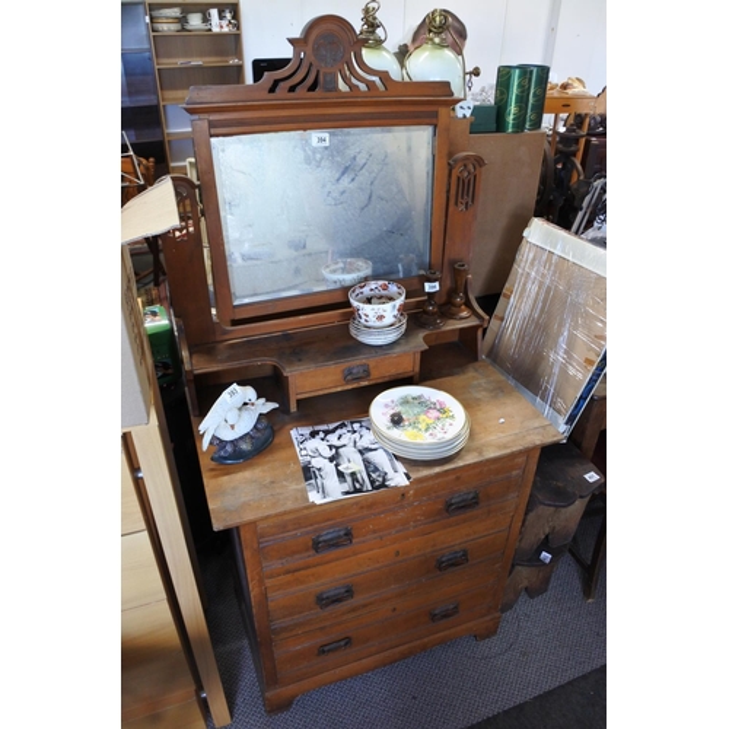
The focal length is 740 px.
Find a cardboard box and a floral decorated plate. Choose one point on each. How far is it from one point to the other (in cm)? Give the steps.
Cardboard box: pixel (133, 324), depth ≈ 142.4 cm
Floral decorated plate: pixel (417, 416), depth ≈ 172.3 cm
Difference in the image plane ≈ 59.8 cm
Depth difference = 172.3 − 142.4 = 29.9 cm
Straight-line distance = √(difference in the image plane² + depth difference²) = √(59.8² + 29.9²) = 66.9 cm
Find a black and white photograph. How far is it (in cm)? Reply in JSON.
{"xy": [346, 461], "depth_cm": 165.8}
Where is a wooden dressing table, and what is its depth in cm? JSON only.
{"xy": [308, 355], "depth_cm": 174.0}
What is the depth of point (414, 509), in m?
1.730
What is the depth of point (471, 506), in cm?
179.4
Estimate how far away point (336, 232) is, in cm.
176.6
